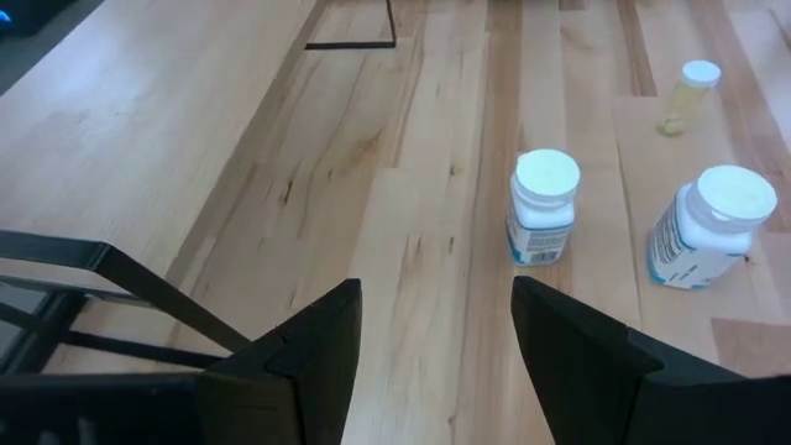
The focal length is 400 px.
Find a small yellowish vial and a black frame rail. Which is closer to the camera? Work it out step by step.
Small yellowish vial: at (701, 73), depth ≈ 31.0 cm
Black frame rail: at (94, 257), depth ≈ 14.2 cm
Compare the depths: 14.2 < 31.0
Closer: black frame rail
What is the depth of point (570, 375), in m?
0.076
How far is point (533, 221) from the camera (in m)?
0.261
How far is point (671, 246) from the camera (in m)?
0.258
